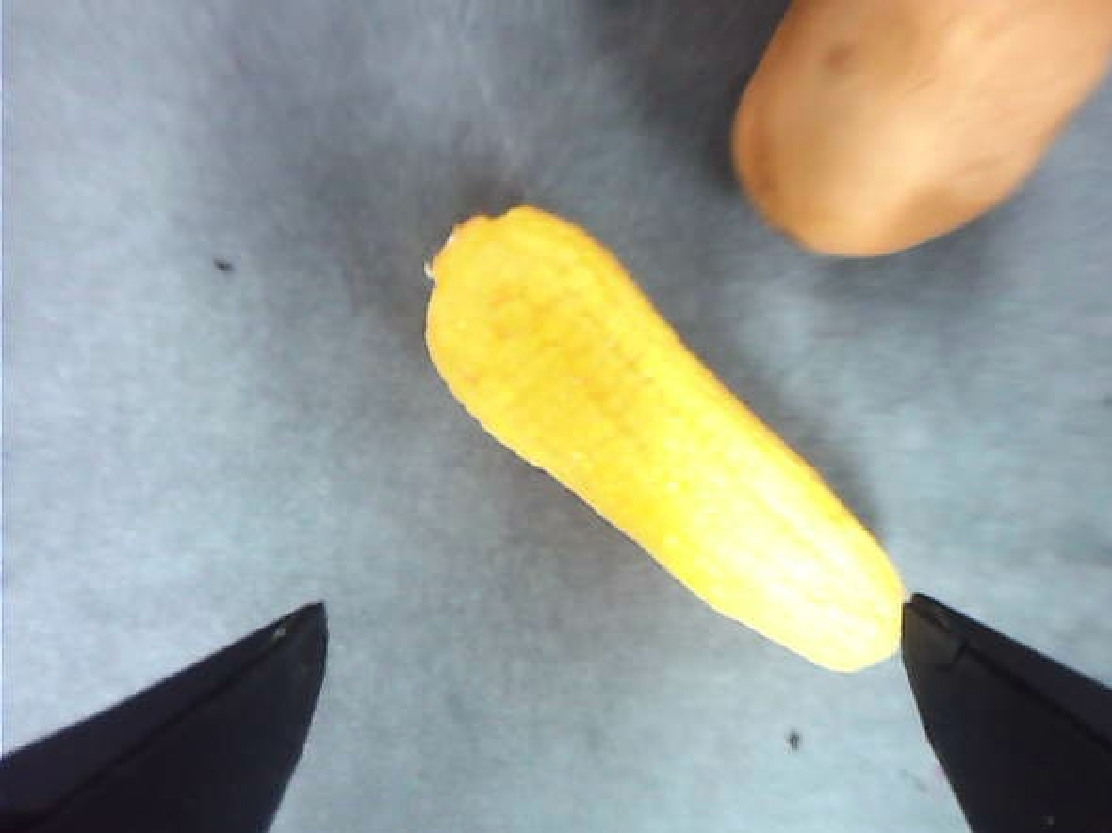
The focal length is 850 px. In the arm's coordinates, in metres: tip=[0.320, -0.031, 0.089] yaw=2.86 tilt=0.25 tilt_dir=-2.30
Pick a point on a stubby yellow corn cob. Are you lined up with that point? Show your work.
Stubby yellow corn cob: at (651, 432)
Spot straight below the gripper: (581, 521)
Error right in the picture ≈ 0.011 m
Error up in the picture ≈ 0.026 m
Picture right, in the arm's axes = (cos(yaw), sin(yaw)) = (cos(2.86), sin(2.86)) = (-0.961, 0.278)
Picture up, in the arm's axes = (-sin(yaw), cos(yaw)) = (-0.278, -0.961)
Move = error right * picture right + error up * picture up = 0.011 * (-0.961, 0.278) + 0.026 * (-0.278, -0.961) = (-0.018, -0.022) m
Target = tip + move = (0.320, -0.031) + (-0.018, -0.022) = (0.302, -0.053) m
Length of the move = sqrt((-0.018)^2 + (-0.022)^2) = 0.028 m
Lined up (within 0.02 m)? 0.028 >= 0.02, so no
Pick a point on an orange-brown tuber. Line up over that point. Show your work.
Orange-brown tuber: at (915, 112)
Spot straight below the gripper: (581, 521)
Error right in the picture ≈ 0.057 m
Error up in the picture ≈ 0.084 m
Picture right, in the arm's axes = (cos(yaw), sin(yaw)) = (cos(2.86), sin(2.86)) = (-0.961, 0.278)
Picture up, in the arm's axes = (-sin(yaw), cos(yaw)) = (-0.278, -0.961)
Move = error right * picture right + error up * picture up = 0.057 * (-0.961, 0.278) + 0.084 * (-0.278, -0.961) = (-0.078, -0.065) m
Target = tip + move = (0.320, -0.031) + (-0.078, -0.065) = (0.242, -0.096) m
Length of the move = sqrt((-0.078)^2 + (-0.065)^2) = 0.102 m
Already lined up (within 0.02 m)? 0.102 >= 0.02, so no
